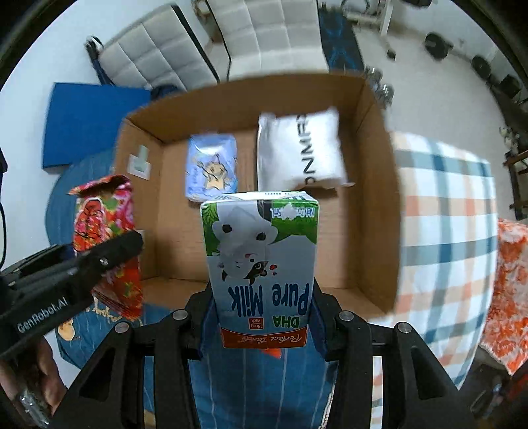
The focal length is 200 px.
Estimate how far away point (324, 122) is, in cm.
20.5
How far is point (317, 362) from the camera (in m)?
0.25
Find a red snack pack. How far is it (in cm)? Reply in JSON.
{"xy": [101, 219], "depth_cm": 11.3}
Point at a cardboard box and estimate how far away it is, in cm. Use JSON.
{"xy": [358, 242], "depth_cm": 25.0}
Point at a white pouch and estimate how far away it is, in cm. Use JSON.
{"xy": [299, 154], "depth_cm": 21.1}
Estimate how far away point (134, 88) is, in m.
0.52
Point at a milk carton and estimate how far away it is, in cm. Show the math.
Location: (259, 237)
Opposite edges: (208, 270), (313, 270)
Span in pixels = 313 - 208 = 105 px
True span ~ 4.4 cm
Distance = focal length * true span / span in pixels = 200 * 4.4 / 105 = 8.4 cm
